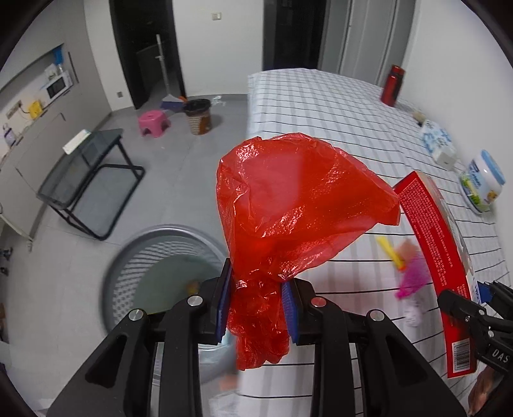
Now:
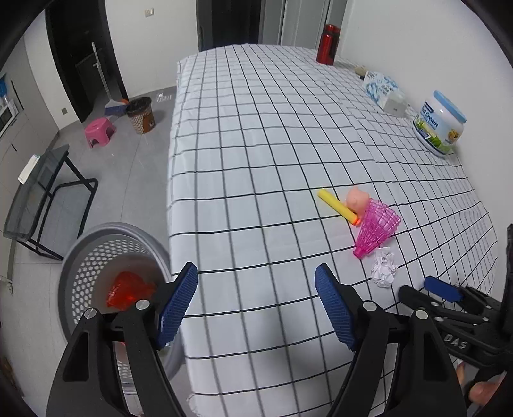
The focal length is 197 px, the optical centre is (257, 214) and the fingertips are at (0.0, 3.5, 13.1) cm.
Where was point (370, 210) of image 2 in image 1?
[415, 260]
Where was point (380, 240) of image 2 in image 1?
[418, 286]
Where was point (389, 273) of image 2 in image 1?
[419, 315]
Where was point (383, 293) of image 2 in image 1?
[411, 331]
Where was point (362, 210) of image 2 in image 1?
[408, 258]
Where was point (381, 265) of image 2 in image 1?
[414, 307]
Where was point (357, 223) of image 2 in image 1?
[402, 269]
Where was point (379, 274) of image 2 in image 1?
[412, 314]
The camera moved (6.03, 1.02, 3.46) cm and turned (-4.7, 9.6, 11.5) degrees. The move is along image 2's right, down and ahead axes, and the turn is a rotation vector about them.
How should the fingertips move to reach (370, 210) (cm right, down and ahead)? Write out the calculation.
Same point in image 1: (415, 260)
Lens distortion: too large to triangulate
Depth ≈ 20.9 cm
Right of the camera ≈ 13.7 cm
Down from the camera ≈ -0.4 cm
From the fingertips = (right, down, depth) - fingertips = (13.7, -0.4, 20.9) - (0.0, 3.5, 13.1) = (13.7, -3.9, 7.8) cm
Between the fingers? no
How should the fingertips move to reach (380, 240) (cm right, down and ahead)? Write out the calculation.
Same point in image 1: (418, 286)
Lens distortion: too large to triangulate
Depth ≈ 21.3 cm
Right of the camera ≈ 15.6 cm
Down from the camera ≈ 3.3 cm
From the fingertips = (right, down, depth) - fingertips = (15.6, 3.3, 21.3) - (0.0, 3.5, 13.1) = (15.6, -0.2, 8.2) cm
Between the fingers? no
